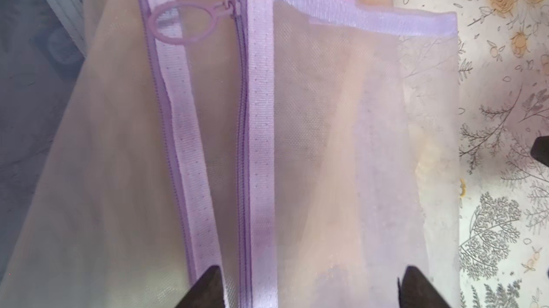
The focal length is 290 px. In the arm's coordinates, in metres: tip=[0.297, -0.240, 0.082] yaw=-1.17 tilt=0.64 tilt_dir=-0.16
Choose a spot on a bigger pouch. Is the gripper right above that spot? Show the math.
Bigger pouch: at (112, 157)
Spot straight below the gripper: (277, 227)
Offset right in the picture ≈ -0.073 m
Offset up in the picture ≈ 0.034 m
Picture right, in the arm's axes = (cos(yaw), sin(yaw)) = (cos(-1.17), sin(-1.17)) = (0.390, -0.921)
Picture up, in the arm's axes = (-sin(yaw), cos(yaw)) = (0.921, 0.390)
Move = offset right × picture right + offset up × picture up = -0.073 × (0.390, -0.921) + 0.034 × (0.921, 0.390) = (0.003, 0.080) m
New position = tip + move = (0.297, -0.240) + (0.003, 0.080) = (0.300, -0.160) m
Length of the move = √(0.003² + 0.080²) = 0.080 m
Lined up (within 0.02 m)? 0.080 ≥ 0.02, so no
